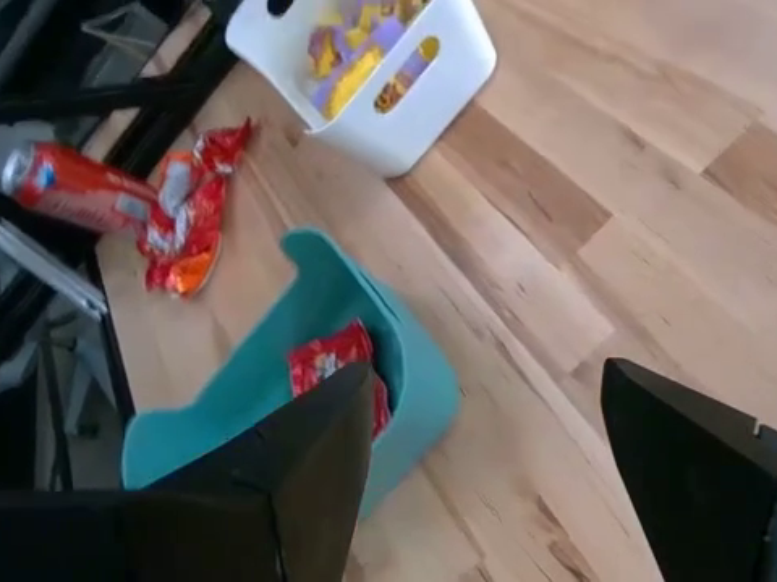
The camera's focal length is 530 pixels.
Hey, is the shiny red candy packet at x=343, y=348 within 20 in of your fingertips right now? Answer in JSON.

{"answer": true}

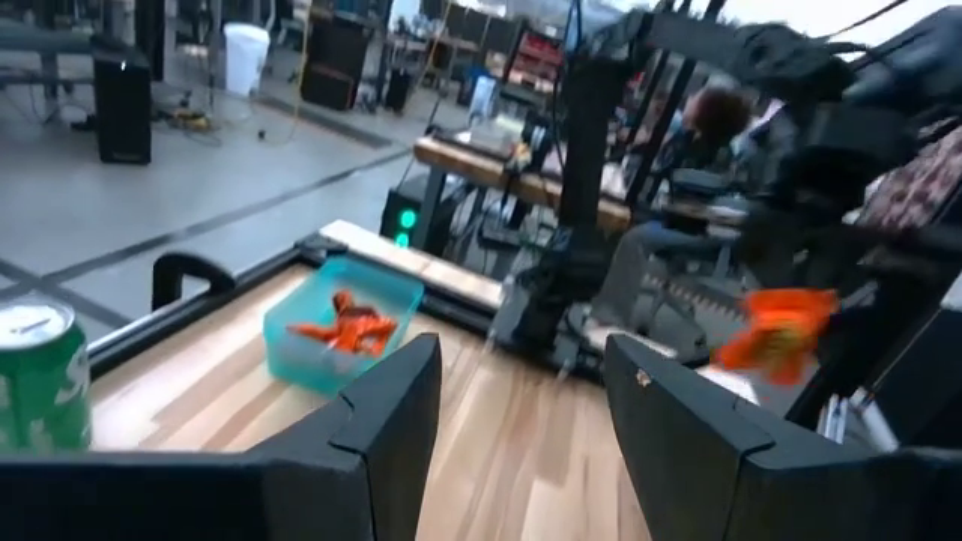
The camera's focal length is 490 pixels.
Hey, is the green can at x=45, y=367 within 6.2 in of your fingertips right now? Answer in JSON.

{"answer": false}

